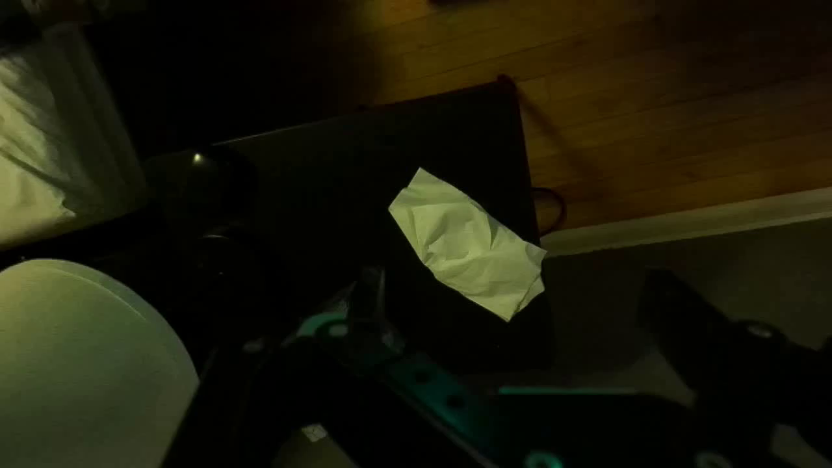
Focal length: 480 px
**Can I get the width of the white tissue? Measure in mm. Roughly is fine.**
It's about 110 mm across.

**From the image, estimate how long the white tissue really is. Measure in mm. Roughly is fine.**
219 mm or so.

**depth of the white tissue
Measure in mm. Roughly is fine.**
612 mm, roughly.

